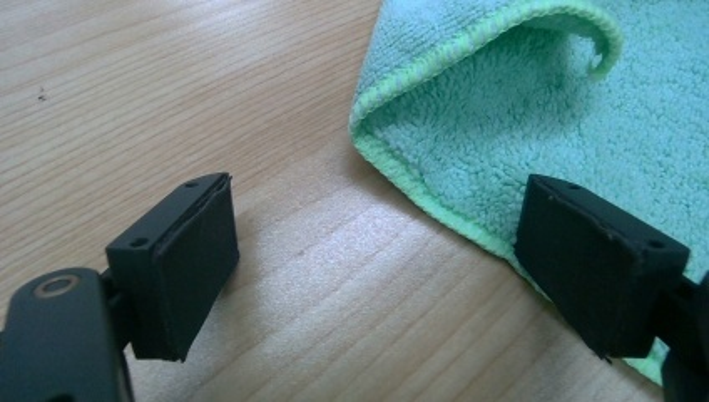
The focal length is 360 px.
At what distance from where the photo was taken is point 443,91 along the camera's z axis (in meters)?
0.104

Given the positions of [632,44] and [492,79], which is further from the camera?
[632,44]

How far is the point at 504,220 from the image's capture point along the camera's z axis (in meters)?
0.095

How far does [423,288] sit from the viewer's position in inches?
3.89

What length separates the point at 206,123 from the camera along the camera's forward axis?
0.393ft

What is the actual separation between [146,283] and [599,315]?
83mm

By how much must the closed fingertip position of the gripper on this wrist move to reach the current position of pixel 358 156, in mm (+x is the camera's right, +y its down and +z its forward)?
(-3, -10, 8)

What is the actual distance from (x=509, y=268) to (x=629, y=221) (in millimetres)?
37

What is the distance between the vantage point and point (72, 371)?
0.154 feet

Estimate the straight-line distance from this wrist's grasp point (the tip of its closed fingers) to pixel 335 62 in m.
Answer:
0.053

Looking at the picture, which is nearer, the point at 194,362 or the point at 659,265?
the point at 659,265

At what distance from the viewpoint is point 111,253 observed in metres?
0.060

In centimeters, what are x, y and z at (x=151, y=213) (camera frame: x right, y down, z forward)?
(-4.0, 0.2, 7.0)

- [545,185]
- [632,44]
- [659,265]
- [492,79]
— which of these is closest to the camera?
[659,265]

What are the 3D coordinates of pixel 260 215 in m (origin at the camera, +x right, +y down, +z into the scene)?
(-0.028, 0.004, 0.107)

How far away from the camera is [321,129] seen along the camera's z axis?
0.393 ft

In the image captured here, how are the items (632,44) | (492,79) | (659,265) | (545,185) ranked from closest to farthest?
(659,265) → (545,185) → (492,79) → (632,44)

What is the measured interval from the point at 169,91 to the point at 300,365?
0.327 feet

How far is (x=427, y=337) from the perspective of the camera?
9.4 centimetres

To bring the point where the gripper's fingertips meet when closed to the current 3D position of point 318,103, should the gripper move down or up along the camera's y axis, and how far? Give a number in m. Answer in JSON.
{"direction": "up", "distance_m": 0.029}

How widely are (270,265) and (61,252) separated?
5.9 centimetres

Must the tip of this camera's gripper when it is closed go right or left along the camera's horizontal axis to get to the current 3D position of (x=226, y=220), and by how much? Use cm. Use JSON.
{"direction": "left", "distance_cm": 3.5}

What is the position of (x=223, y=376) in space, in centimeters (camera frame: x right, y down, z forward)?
(-3.2, 4.3, 8.9)

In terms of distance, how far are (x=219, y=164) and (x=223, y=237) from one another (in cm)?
3.8

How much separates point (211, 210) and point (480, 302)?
0.237 feet

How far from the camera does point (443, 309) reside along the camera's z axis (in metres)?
0.097

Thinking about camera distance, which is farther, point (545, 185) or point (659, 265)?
point (545, 185)
